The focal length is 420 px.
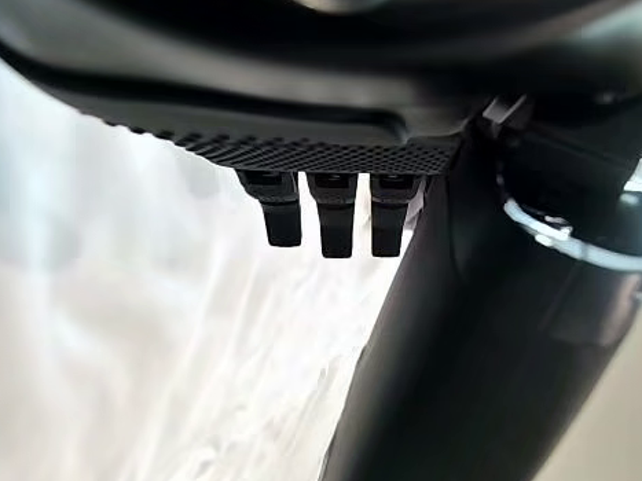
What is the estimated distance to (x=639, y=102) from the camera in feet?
0.177

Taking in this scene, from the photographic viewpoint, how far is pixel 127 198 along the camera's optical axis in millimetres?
188

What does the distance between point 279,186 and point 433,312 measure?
71mm

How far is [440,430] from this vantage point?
0.068 metres

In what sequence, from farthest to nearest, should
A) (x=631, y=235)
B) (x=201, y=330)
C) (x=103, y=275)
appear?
1. (x=201, y=330)
2. (x=103, y=275)
3. (x=631, y=235)

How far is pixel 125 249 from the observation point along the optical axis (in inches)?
7.81

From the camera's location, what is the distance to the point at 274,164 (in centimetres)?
9.0

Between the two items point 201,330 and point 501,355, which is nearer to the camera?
point 501,355

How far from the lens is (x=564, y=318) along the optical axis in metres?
0.056

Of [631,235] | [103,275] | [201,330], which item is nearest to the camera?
[631,235]

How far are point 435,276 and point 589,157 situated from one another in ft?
0.096

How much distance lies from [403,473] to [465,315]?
0.114 ft

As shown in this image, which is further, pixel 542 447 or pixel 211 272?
pixel 211 272

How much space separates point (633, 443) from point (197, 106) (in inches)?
50.17

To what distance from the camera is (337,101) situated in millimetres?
62

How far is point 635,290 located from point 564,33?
37 mm

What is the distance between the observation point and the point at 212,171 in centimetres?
21.7

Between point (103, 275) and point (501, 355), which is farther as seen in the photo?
point (103, 275)

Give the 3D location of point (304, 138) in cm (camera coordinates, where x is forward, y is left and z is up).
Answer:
(7.4, 0.3, 1.8)

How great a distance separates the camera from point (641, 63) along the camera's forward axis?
0.049m

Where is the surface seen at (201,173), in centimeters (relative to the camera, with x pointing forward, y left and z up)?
(21.3, 5.7, 3.2)

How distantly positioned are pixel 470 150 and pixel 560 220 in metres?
0.018

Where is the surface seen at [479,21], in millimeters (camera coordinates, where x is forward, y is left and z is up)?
(47, -18, 25)
